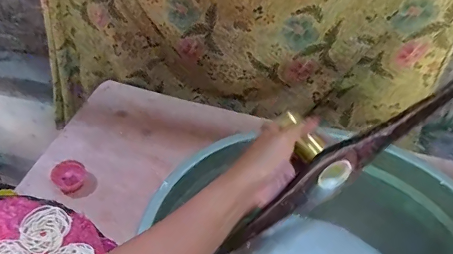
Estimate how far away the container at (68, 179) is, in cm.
71.8
